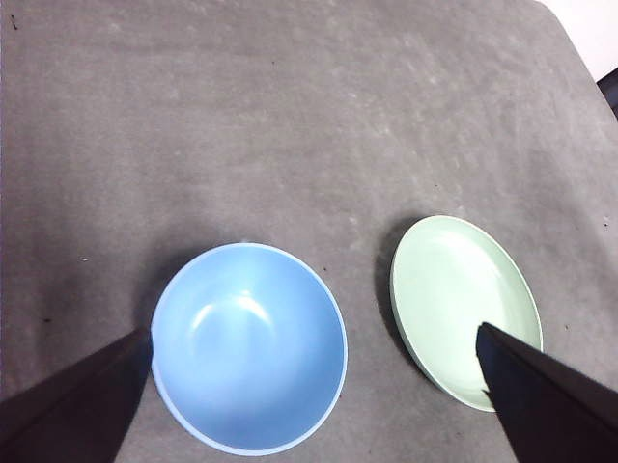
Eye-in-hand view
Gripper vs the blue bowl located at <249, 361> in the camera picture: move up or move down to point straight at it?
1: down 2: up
1: down
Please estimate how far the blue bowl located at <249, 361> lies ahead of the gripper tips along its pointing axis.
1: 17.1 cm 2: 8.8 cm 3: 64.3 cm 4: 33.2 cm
1: 17.1 cm
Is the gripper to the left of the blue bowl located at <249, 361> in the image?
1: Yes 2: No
2: No
